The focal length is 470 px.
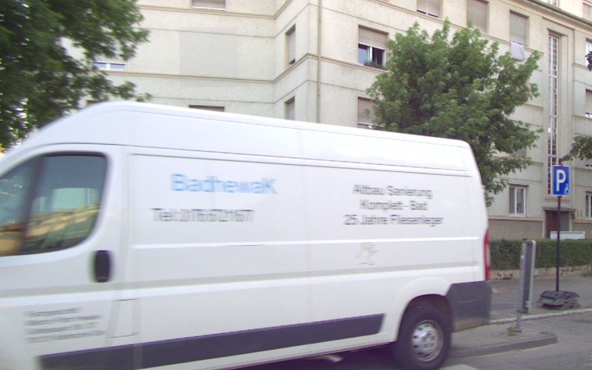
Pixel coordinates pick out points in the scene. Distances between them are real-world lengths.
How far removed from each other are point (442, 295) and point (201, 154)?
284 centimetres

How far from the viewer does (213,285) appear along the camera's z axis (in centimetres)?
380

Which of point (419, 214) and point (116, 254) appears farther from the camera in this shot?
point (419, 214)

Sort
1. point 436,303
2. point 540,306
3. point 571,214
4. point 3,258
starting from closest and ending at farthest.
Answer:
point 3,258 < point 436,303 < point 540,306 < point 571,214

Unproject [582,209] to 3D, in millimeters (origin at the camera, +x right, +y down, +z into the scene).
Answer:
(17636, 1409, 26812)

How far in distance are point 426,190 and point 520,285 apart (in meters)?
2.66

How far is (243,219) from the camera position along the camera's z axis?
3962 millimetres

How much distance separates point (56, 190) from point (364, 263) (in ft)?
8.41

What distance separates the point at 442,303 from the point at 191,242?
2.82m

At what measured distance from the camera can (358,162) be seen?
456 centimetres

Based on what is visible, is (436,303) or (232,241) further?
(436,303)

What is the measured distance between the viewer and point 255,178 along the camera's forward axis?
13.4 ft

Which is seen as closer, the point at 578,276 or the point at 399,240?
the point at 399,240

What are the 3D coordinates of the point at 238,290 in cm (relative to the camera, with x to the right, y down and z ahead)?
(-47, 83, 384)

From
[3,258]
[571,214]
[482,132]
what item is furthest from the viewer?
[571,214]

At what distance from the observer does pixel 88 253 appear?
11.3ft

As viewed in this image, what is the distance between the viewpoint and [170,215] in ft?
12.2

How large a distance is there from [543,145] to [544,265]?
13477 mm

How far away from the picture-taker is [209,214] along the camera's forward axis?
3.87 metres

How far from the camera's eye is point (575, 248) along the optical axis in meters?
15.3

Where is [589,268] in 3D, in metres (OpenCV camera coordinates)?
(10.00, 2.72, 14.68)

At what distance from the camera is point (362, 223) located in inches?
175

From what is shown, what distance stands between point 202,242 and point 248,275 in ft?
1.50
